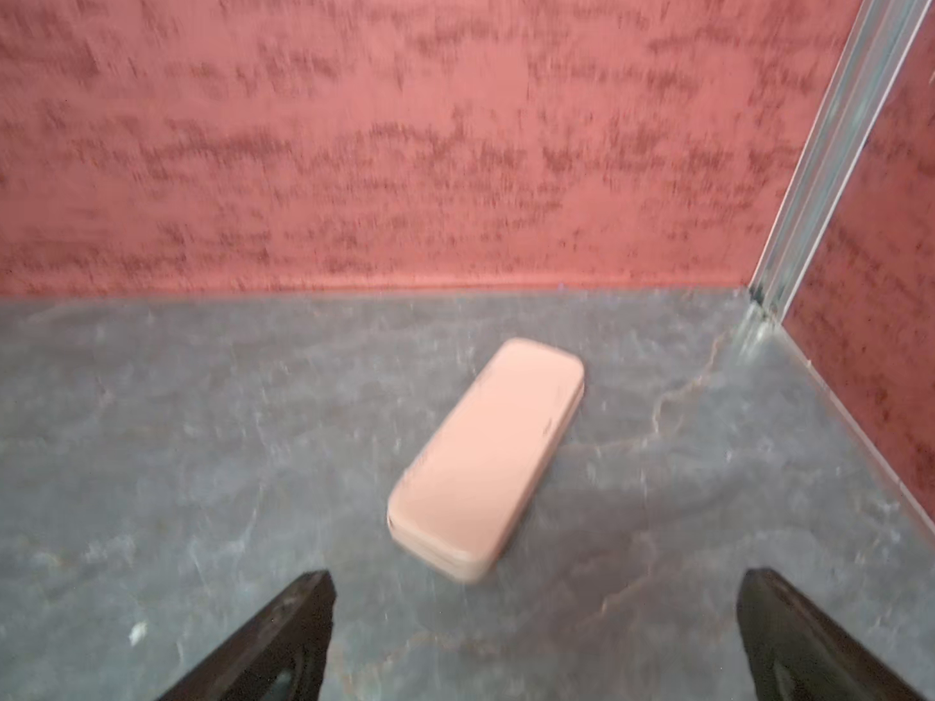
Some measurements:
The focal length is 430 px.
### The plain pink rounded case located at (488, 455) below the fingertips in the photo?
no

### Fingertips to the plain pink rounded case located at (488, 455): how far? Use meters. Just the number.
0.173

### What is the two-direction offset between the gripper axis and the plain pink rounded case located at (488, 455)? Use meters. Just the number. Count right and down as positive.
[-0.027, 0.084]

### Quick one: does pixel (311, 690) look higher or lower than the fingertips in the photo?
lower

